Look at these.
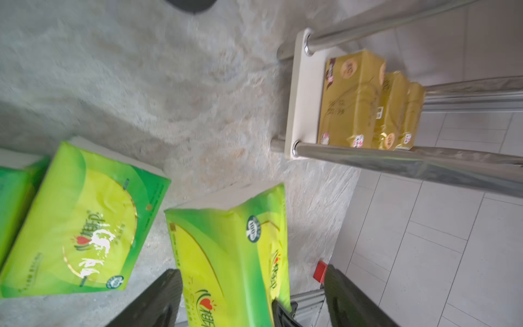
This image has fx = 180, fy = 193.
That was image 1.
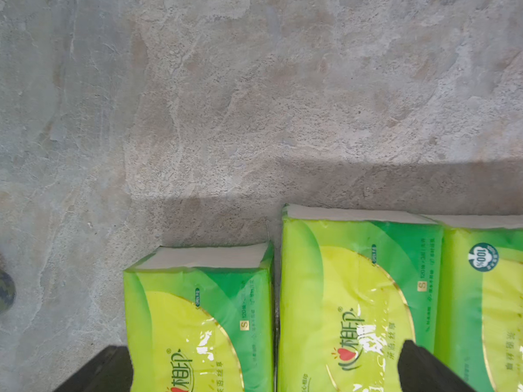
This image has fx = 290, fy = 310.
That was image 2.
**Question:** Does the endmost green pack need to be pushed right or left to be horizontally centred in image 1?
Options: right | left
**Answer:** right

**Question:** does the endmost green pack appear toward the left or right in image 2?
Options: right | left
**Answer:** right

